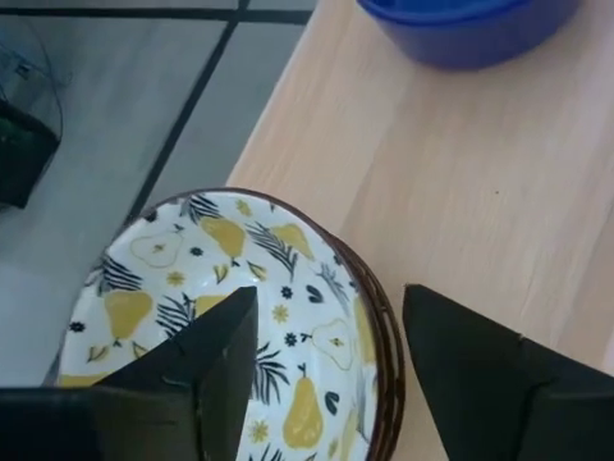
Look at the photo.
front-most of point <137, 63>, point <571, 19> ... point <571, 19>
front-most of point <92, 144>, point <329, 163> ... point <329, 163>
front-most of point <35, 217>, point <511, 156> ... point <511, 156>
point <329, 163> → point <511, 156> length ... 9 cm
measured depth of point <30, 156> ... 243 cm
